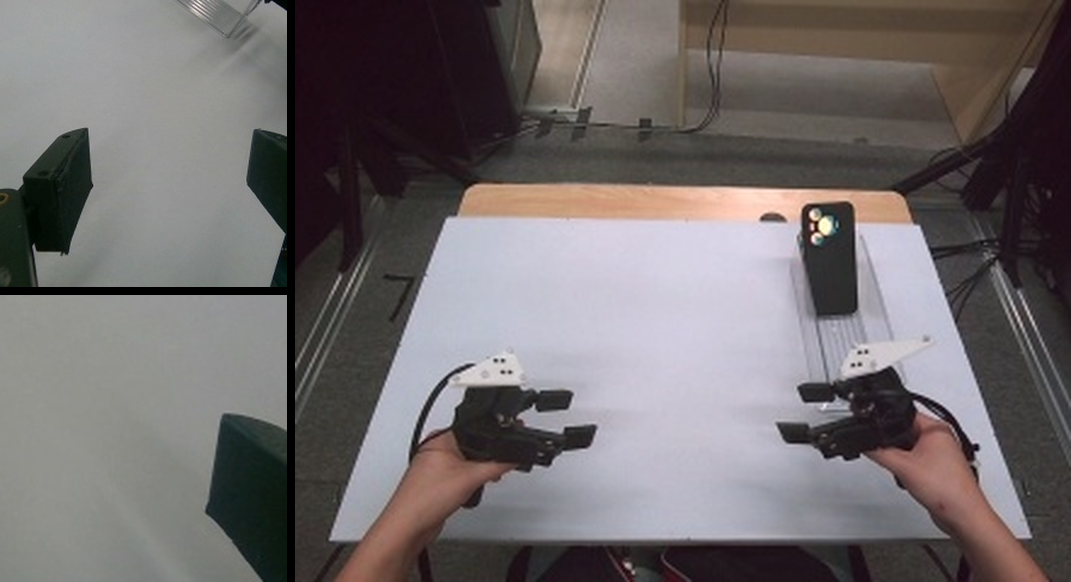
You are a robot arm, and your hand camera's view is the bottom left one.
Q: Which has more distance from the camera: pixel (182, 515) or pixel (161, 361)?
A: Of pixel (161, 361) and pixel (182, 515), the more remote from the camera is pixel (161, 361).
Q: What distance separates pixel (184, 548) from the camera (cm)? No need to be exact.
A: In this image, the depth of pixel (184, 548) is roughly 17 cm.
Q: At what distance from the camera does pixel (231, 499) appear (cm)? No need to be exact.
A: The depth at pixel (231, 499) is 10 cm.
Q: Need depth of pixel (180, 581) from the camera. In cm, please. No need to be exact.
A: From the lens, pixel (180, 581) is about 17 cm away.
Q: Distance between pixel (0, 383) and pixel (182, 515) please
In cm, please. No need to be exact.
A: The vector from pixel (0, 383) to pixel (182, 515) has a length of 11 cm.
